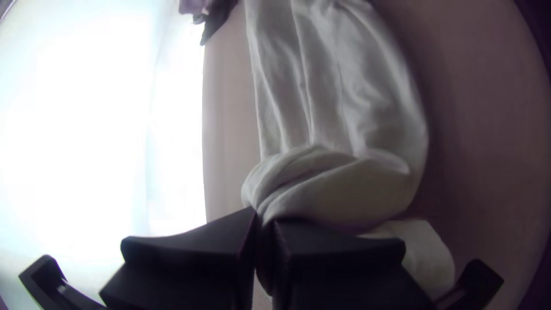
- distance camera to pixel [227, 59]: 359 millimetres
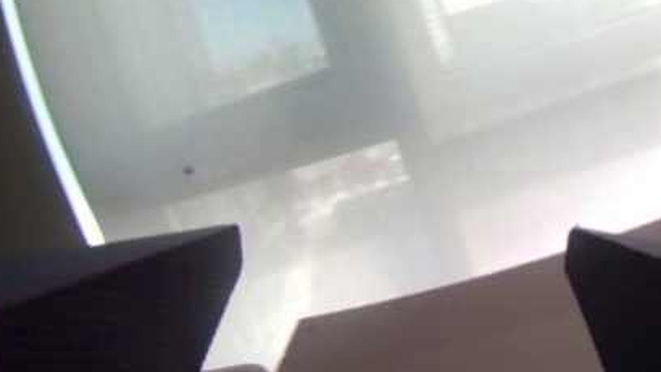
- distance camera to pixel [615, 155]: 636 millimetres
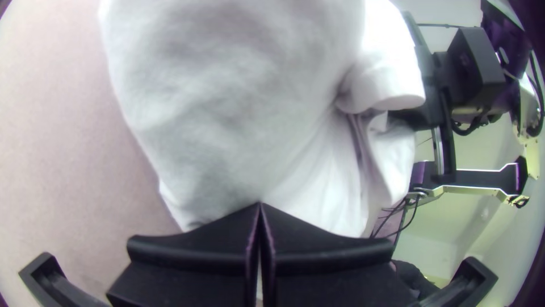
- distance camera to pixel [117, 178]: 73 millimetres
